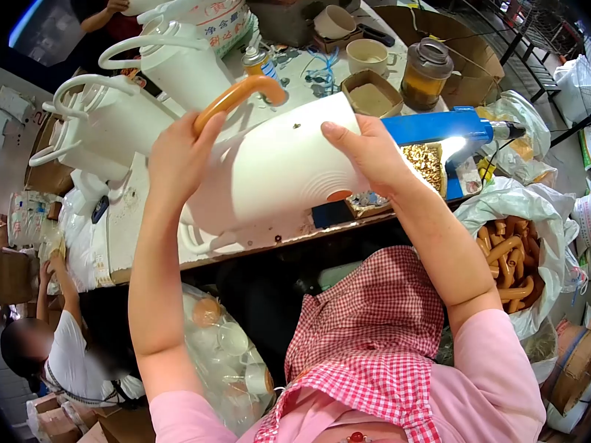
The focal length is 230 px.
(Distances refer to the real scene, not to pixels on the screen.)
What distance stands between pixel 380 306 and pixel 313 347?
0.187 meters

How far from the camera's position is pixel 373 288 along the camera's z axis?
0.517 meters

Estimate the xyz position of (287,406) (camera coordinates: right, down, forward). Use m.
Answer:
(-0.011, 0.233, 0.217)

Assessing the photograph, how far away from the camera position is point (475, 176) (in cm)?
42.3

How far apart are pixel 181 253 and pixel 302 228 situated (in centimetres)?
33.2

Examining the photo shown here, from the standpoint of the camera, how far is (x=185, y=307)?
25.76 inches

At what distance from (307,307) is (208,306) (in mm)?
313

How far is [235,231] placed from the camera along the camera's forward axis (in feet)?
1.215

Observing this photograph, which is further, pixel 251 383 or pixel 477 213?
pixel 251 383

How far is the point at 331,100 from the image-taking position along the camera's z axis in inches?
10.97

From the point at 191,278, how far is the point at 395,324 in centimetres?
107.3

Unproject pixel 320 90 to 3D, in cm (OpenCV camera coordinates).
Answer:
(6.5, -35.1, 53.1)

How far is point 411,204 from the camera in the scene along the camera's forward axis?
23.8 centimetres

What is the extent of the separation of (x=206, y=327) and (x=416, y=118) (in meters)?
0.744

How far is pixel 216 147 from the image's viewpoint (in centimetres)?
30.9

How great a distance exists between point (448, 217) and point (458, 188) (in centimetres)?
27.0

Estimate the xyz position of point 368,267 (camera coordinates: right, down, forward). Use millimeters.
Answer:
(187, 116, 556)

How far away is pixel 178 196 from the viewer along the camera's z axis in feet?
0.737

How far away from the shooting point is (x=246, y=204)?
12.68 inches
